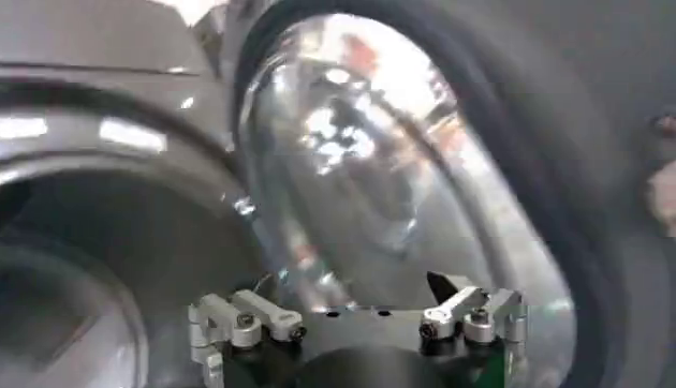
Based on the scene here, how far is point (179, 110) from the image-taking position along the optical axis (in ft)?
1.704

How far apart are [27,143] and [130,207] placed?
0.409 ft

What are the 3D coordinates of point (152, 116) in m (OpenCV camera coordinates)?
(-0.249, -0.104, 0.475)

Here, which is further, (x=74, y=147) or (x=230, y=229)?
(x=230, y=229)

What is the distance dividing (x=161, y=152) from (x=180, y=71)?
171 mm

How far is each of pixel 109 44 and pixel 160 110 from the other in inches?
3.99

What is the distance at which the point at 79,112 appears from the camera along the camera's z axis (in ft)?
1.303

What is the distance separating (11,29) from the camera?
0.371 meters

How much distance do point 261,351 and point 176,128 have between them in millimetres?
442

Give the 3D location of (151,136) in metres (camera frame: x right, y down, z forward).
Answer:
(-0.242, -0.075, 0.459)

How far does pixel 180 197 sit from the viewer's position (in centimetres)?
47.3

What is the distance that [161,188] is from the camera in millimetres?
456

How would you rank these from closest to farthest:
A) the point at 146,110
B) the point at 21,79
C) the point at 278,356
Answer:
the point at 278,356 → the point at 21,79 → the point at 146,110

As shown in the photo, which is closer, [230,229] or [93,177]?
[93,177]

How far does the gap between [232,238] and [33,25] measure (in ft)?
1.101

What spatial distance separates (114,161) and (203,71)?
258 mm

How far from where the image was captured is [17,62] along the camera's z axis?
36.2 cm

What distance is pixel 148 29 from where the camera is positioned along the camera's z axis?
53.5cm

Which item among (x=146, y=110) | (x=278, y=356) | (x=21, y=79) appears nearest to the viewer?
(x=278, y=356)

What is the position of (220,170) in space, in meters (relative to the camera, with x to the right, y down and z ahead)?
(-0.174, -0.034, 0.525)

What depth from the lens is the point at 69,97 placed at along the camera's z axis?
0.391 meters

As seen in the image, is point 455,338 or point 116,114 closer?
point 455,338

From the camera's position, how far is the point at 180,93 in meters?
0.537
